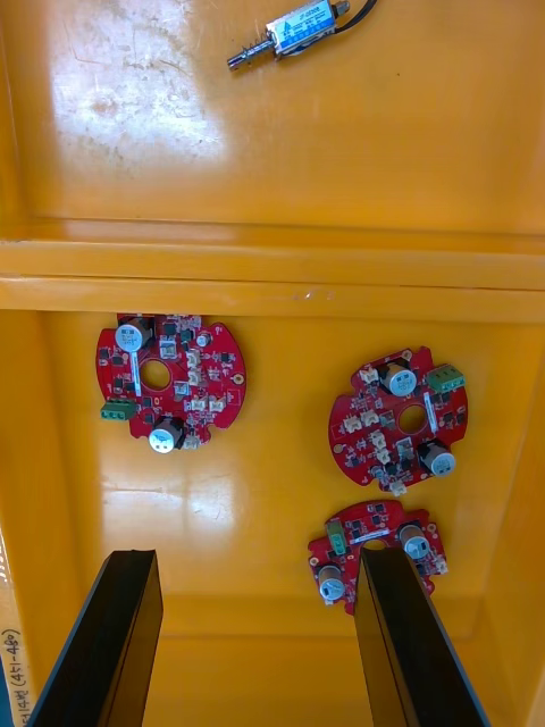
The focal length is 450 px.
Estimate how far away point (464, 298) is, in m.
0.192
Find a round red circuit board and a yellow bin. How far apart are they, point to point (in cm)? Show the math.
Round red circuit board: pixel (204, 377), depth ≈ 25.8 cm
Yellow bin: pixel (414, 173), depth ≈ 23.6 cm
Gap across the image ≈ 15.8 cm
Depth gap = 25.8 - 23.6 = 2.2 cm
Total distance = sqrt(gap across the image^2 + depth gap^2) = sqrt(15.8^2 + 2.2^2) = 16.0 cm
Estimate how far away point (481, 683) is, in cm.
31.7
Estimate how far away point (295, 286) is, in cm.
19.0
